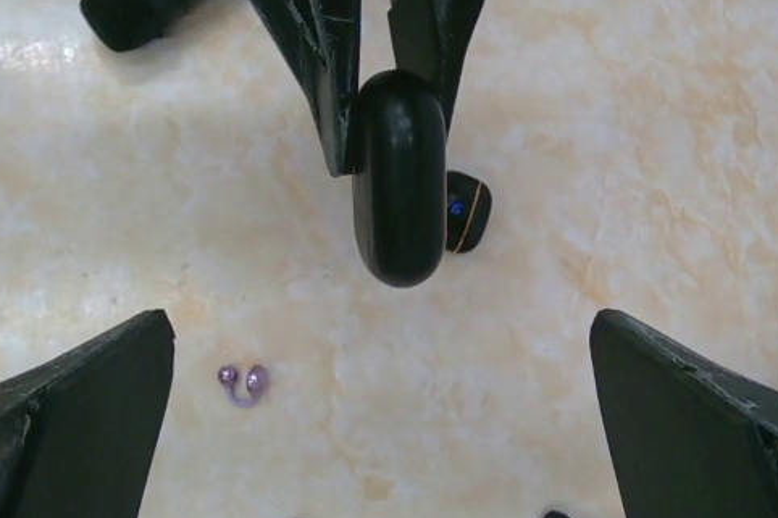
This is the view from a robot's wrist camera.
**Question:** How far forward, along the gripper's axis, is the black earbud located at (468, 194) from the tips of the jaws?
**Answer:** 23.9 centimetres

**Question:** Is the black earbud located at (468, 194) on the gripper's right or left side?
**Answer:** right

